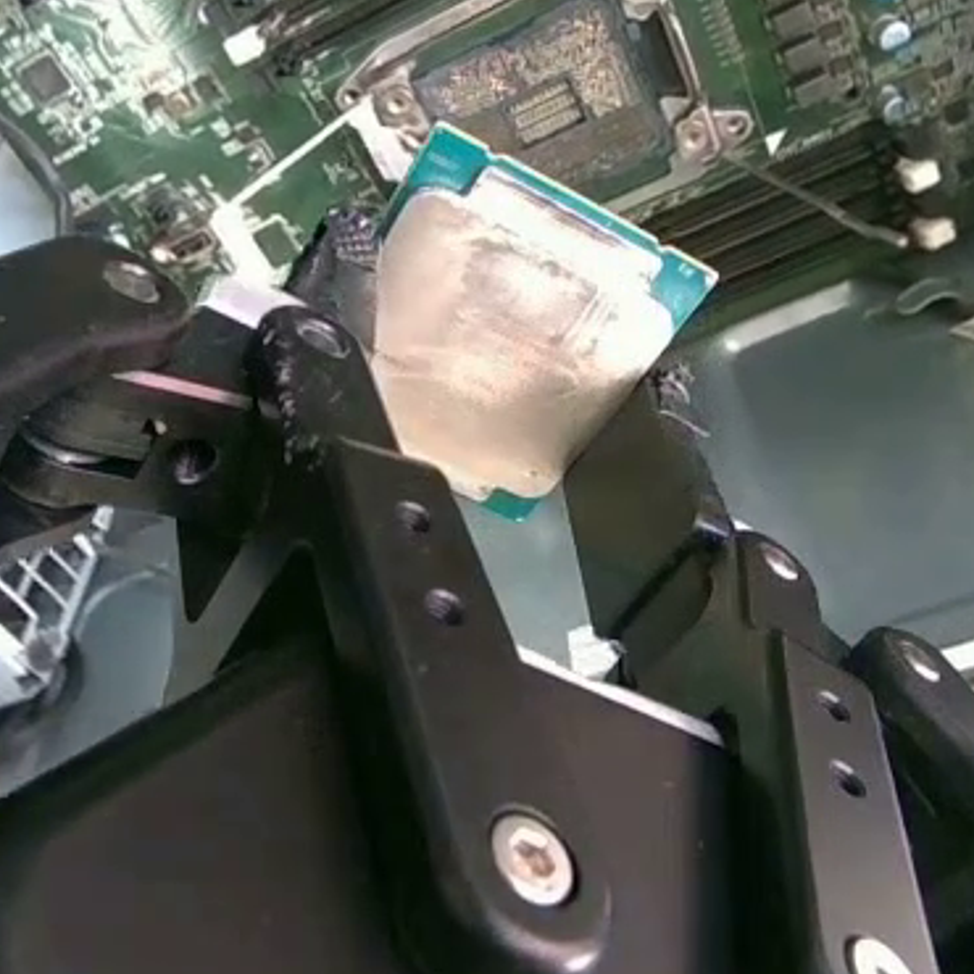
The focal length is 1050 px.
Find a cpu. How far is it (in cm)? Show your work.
Location: (509, 340)
Endpoints: (377, 264), (621, 399)
Size in the image = sqrt((621 - 377)^2 + (399 - 264)^2) = 279 px
Physical size: about 4.0 cm
Depth = focal length * physical size / size in the image = 1050 * 4.0 / 279 = 15.1 cm
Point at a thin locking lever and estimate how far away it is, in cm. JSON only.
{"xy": [825, 206], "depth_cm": 30.7}
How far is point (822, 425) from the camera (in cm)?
28.9
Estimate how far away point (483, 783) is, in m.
0.07
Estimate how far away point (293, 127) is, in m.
0.30
